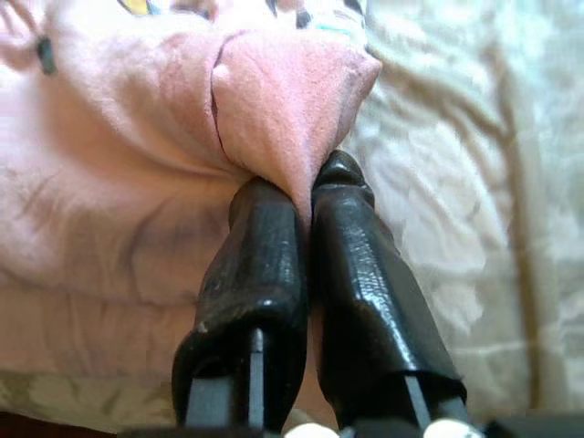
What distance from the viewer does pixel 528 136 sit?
27.3 cm

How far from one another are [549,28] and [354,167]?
364 millimetres

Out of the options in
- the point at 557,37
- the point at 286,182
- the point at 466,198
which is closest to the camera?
the point at 286,182

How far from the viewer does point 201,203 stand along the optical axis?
0.103 m

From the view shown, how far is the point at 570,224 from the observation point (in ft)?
0.798

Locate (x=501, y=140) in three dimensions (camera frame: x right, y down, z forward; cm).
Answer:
(16.2, -5.6, 27.2)

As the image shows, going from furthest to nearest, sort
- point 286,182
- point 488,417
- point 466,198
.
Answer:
point 466,198, point 488,417, point 286,182

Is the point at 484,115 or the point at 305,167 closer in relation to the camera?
the point at 305,167

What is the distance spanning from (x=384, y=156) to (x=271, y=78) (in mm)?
212

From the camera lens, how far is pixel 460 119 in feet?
0.930

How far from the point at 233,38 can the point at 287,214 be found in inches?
1.84

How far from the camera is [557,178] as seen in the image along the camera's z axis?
0.847ft

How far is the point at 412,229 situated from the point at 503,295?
0.223 feet

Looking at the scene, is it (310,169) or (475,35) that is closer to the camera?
(310,169)

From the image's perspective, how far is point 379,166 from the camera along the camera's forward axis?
271 millimetres

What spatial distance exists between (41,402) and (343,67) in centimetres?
27.1

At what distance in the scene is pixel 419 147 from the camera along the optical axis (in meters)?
0.276

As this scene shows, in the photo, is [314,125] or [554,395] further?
[554,395]

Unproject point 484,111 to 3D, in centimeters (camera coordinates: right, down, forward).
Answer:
(15.6, -8.2, 28.4)

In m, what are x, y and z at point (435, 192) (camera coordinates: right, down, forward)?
(0.106, -0.016, 0.258)

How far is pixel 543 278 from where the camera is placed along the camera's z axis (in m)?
0.230

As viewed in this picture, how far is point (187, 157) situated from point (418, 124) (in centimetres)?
23.5

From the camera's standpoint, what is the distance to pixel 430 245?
24.3 cm
